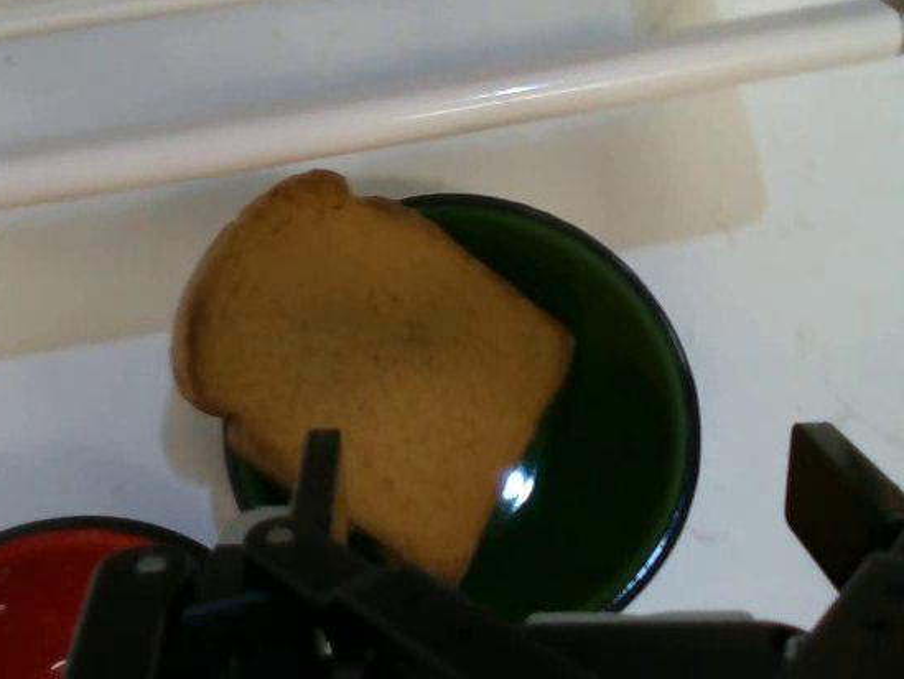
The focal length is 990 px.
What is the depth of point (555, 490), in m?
0.35
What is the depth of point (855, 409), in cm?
37.9
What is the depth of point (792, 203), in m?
0.41
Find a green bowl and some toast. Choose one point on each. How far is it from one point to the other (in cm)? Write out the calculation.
Green bowl: pixel (587, 523), depth ≈ 33.5 cm
Toast: pixel (335, 312), depth ≈ 32.4 cm
Difference across the image ≈ 11.0 cm
Depth difference = 33.5 − 32.4 = 1.1 cm
Straight-line distance = √(difference across the image² + depth difference²) = √(11.0² + 1.1²) = 11.1 cm
